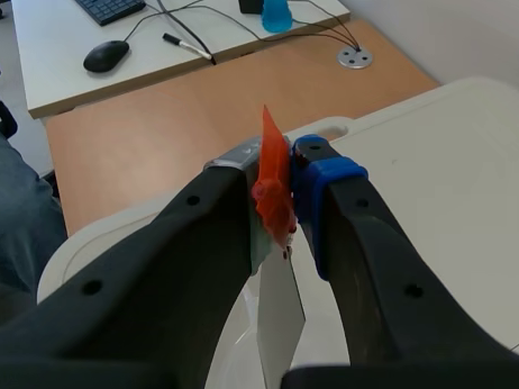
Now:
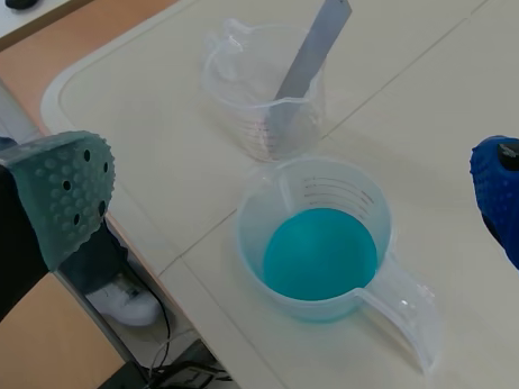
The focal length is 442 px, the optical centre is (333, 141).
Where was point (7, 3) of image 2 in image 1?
[85, 65]
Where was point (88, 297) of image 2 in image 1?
hidden
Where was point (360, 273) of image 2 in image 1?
out of view
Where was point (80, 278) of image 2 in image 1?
hidden
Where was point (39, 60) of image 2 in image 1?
[94, 134]
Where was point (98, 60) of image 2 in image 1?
[129, 226]
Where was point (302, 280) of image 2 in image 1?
out of view
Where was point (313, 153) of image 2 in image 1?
out of view
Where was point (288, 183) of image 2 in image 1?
out of view
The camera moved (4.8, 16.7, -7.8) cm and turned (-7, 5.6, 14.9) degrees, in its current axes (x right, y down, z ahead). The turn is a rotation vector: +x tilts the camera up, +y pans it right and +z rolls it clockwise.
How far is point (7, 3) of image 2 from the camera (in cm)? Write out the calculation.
Same point in image 1: (85, 65)
Lens distortion: too large to triangulate
Depth ~ 87.3 cm
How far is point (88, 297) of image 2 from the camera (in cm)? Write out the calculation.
Same point in image 1: hidden, so can't triangulate
Depth ~ 119.9 cm
